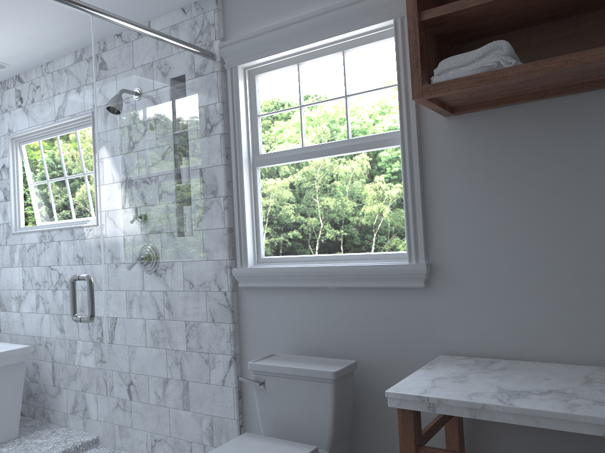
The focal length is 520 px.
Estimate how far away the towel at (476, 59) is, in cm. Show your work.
Edges: (430, 78), (519, 59)
Real size: about 31.5 cm
Size in pixels = sqrt((519 - 430)^2 + (78 - 59)^2) = 91 px
Distance = focal length * real size / size in pixels = 520 * 31.5 / 91 = 180.0 cm
